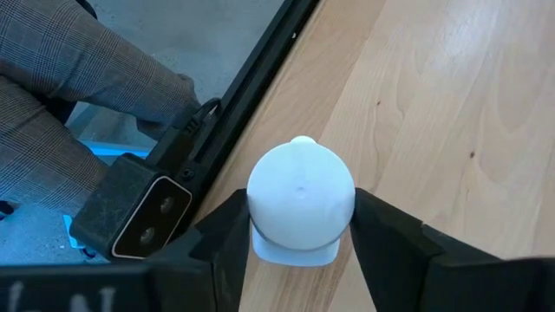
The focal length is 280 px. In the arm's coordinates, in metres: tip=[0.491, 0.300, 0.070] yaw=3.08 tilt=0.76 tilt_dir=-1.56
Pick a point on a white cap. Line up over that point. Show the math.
White cap: pixel (302, 201)
Going straight down, the gripper lands at: (303, 204)
Gap right in the picture ≈ -0.001 m
Gap up in the picture ≈ -0.001 m
Picture right, in the arm's axes = (cos(yaw), sin(yaw)) = (cos(3.08), sin(3.08)) = (-0.998, 0.062)
Picture up, in the arm's axes = (-sin(yaw), cos(yaw)) = (-0.062, -0.998)
Move = gap right · picture right + gap up · picture up = -0.001 · (-0.998, 0.062) + (-0.001) · (-0.062, -0.998) = (0.001, 0.001) m
New position = tip + move = (0.491, 0.300) + (0.001, 0.001) = (0.492, 0.301) m
Length of the move = √(0.001² + 0.001²) = 0.001 m
Lined up before the move (within 0.02 m)? 0.001 < 0.02, so yes
